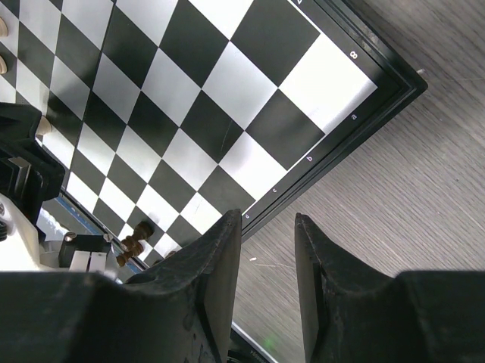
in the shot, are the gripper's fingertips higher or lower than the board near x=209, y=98 lower
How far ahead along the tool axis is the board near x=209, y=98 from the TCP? 0.081 m
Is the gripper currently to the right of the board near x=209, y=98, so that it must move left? yes
